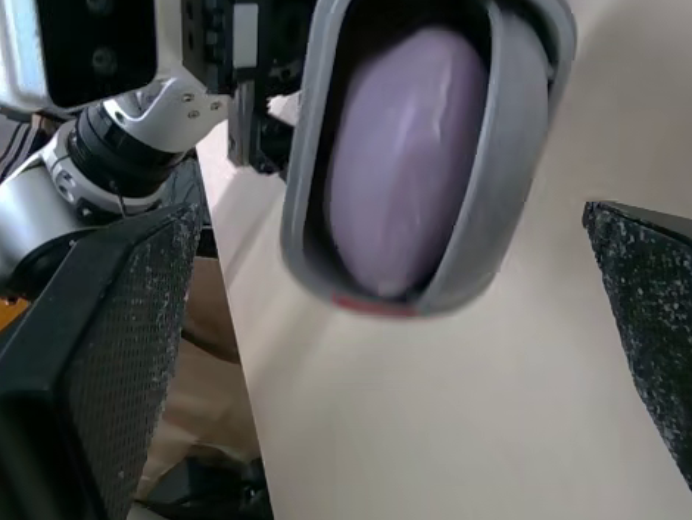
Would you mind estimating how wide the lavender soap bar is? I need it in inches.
0.8 inches
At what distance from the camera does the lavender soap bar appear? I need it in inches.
3.1 inches
